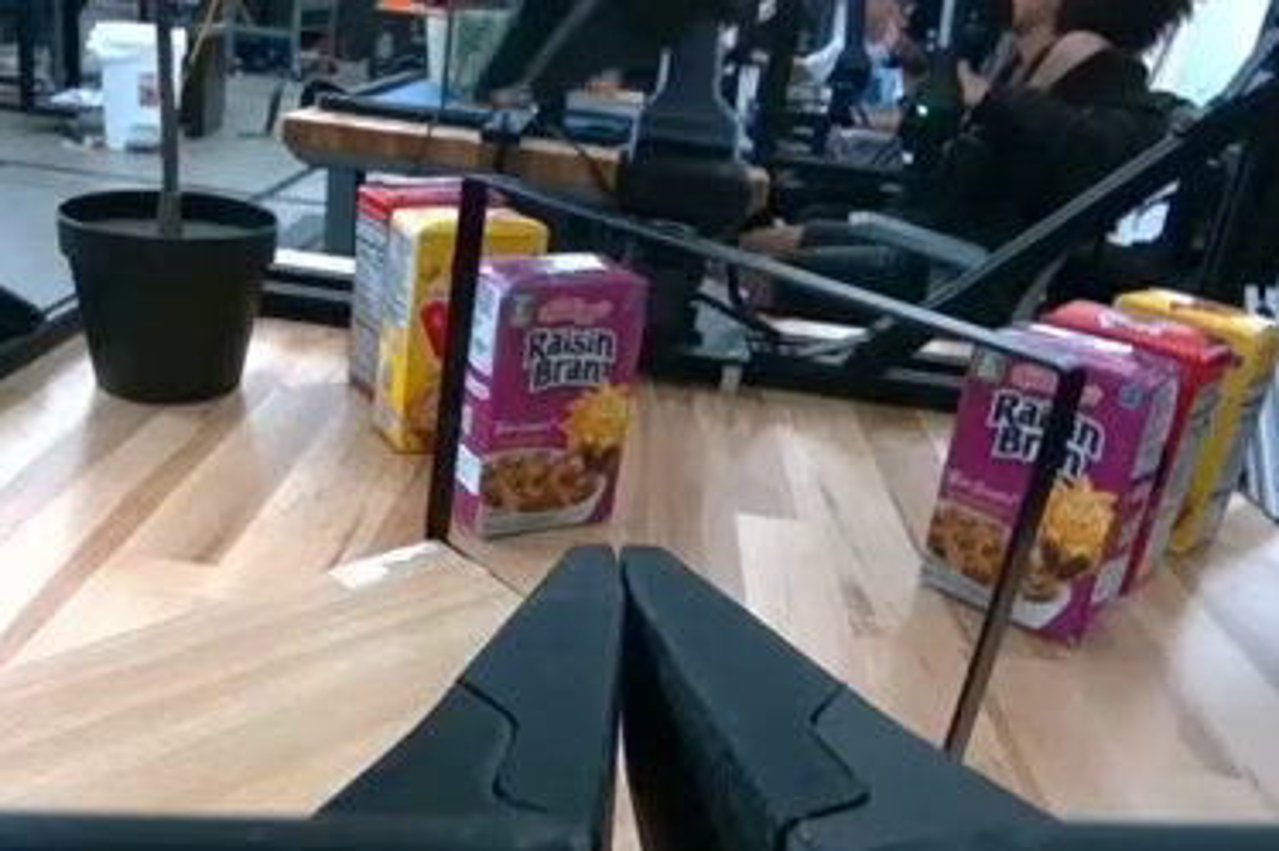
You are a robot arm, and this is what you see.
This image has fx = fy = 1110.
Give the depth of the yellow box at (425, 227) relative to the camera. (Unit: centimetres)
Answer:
About 56.9 cm.
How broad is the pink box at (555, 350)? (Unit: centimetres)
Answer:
About 8.2 cm.
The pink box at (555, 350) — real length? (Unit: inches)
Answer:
About 5.1 in.
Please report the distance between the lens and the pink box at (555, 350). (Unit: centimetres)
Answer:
About 50.0 cm.
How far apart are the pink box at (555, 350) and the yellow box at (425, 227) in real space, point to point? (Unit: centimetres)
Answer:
About 11.5 cm.
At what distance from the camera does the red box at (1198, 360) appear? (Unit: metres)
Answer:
About 0.493 m.
